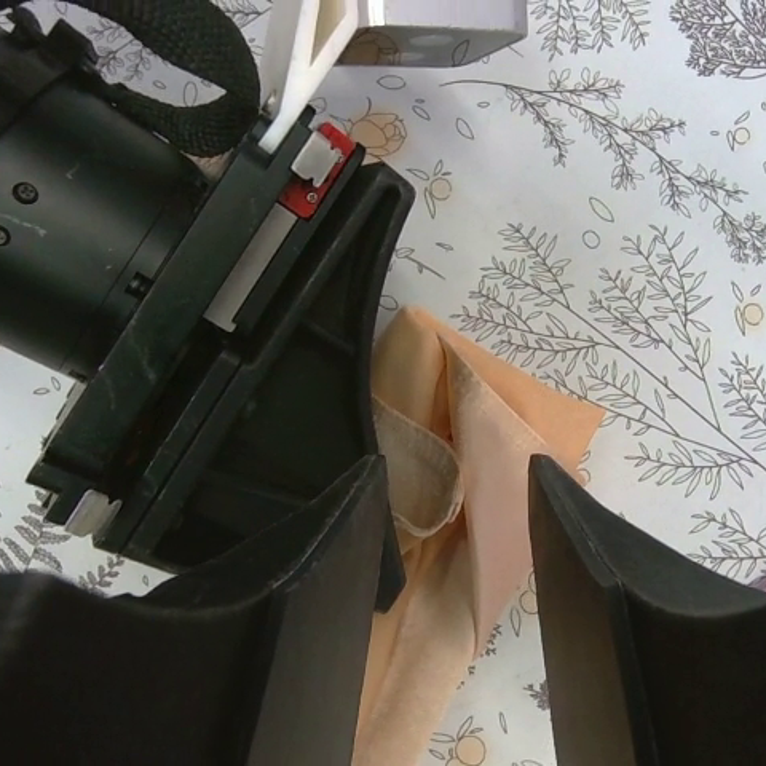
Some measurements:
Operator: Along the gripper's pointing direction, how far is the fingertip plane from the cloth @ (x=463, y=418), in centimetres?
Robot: Around 3.4 centimetres to go.
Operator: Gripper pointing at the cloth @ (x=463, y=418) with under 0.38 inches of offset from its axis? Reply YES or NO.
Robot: NO.
